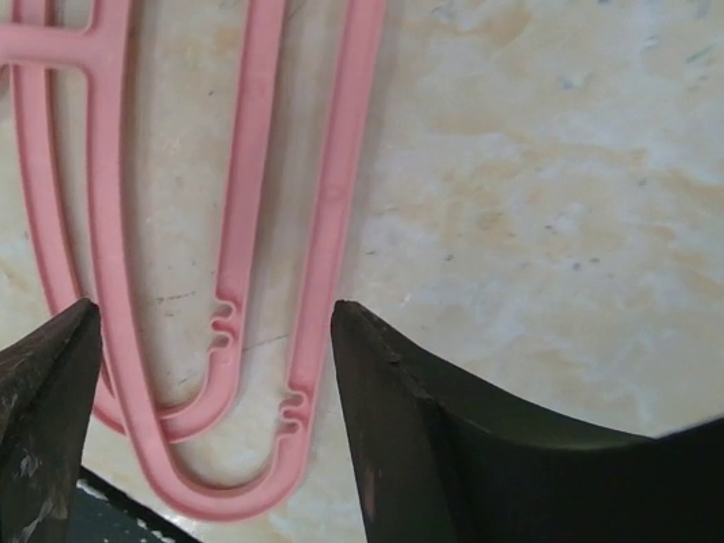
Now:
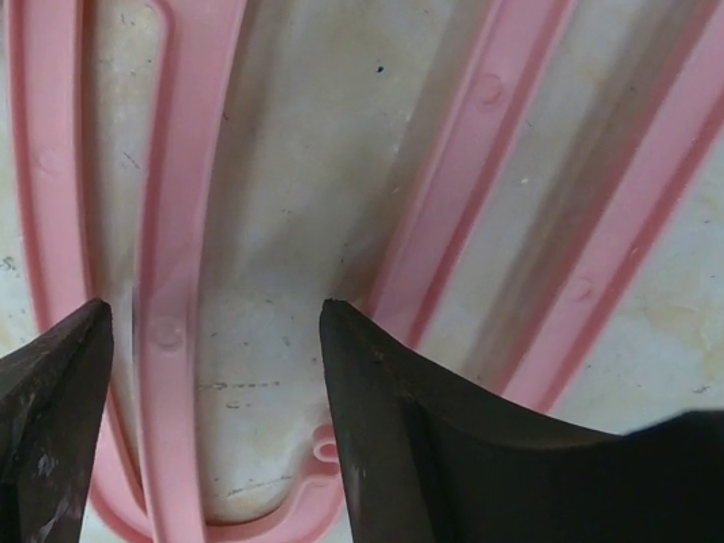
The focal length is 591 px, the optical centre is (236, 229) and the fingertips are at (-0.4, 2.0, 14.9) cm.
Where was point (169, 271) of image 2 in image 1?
[107, 227]
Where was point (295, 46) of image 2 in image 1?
[164, 88]
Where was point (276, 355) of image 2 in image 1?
[189, 273]
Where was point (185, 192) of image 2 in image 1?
[108, 175]
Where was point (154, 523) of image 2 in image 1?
[120, 407]
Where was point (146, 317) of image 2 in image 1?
[98, 257]
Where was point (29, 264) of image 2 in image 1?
[33, 238]
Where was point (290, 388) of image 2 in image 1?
[201, 295]
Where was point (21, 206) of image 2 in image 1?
[26, 203]
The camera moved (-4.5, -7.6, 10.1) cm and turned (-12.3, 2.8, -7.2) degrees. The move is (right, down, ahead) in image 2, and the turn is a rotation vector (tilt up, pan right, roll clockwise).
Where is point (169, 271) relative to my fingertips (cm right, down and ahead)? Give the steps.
In image 1: (107, 227)
Lens distortion: small
Corrected for the turn = (107, 227) rotated by (12.3, -2.8, 7.2) degrees = (82, 79)
Parallax in y = 79 - 271 = -192 px
Pixels from centre = 79 - 229 = -150 px
Depth = (focal length · move down - pixels from centre · move ahead) / parallax = (591 · (-7.6) - (-150) · 10.1) / (-192) = (-4491.6 - (-1515)) / (-192) = -2976.6 / (-192) = 15.5 cm
Right of the camera = (x - centre x) · depth / focal length = (169 - 236) · 15.5 / 591 = -1.8 cm
Down from the camera = (y - centre y) · depth / focal length = (271 - 229) · 15.5 / 591 = 1.1 cm
Offset = (right, down, depth) - fingertips = (-1.8, 1.1, 15.5) - (-0.4, 2.0, 14.9) = (-1.4, -0.9, 0.6) cm
Is that point where the fingertips would close? maybe
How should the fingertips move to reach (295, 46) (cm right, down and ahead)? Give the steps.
In image 1: (164, 88)
Lens distortion: small
Corrected for the turn = (164, 88) rotated by (12.3, -2.8, 7.2) degrees = (156, -68)
Parallax in x = 156 - 295 = -139 px
Pixels from centre = 156 - 236 = -80 px
Depth = (focal length · move right - pixels from centre · move ahead) / parallax = (591 · (-4.5) - (-80) · 10.1) / (-139) = (-2659.5 - (-808)) / (-139) = -1851.5 / (-139) = 13.3 cm
Right of the camera = (x - centre x) · depth / focal length = (295 - 236) · 13.3 / 591 = 1.3 cm
Down from the camera = (y - centre y) · depth / focal length = (46 - 229) · 13.3 / 591 = -4.1 cm
Offset = (right, down, depth) - fingertips = (1.3, -4.1, 13.3) - (-0.4, 2.0, 14.9) = (1.7, -6.1, -1.6) cm
Is that point where the fingertips would close? no
